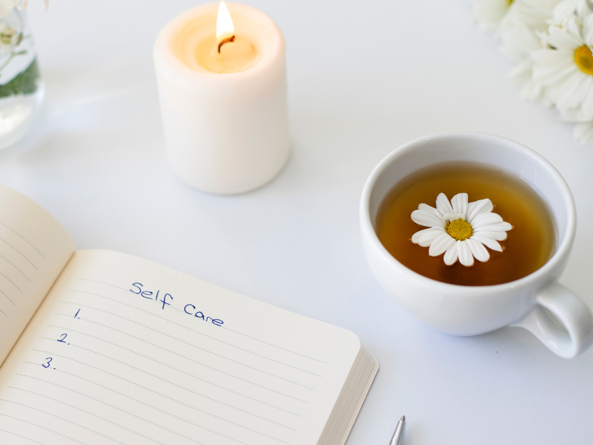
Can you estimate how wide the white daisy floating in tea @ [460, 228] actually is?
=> 4.3 cm.
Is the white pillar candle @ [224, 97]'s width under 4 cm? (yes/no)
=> No.
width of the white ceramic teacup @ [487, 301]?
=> 8.9 cm.
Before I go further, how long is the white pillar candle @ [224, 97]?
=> 9.7 cm.
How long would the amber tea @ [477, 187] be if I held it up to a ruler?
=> 8.3 cm.
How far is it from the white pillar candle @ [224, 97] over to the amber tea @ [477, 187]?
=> 12.8 cm.
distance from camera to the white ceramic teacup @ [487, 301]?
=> 42.2 cm.
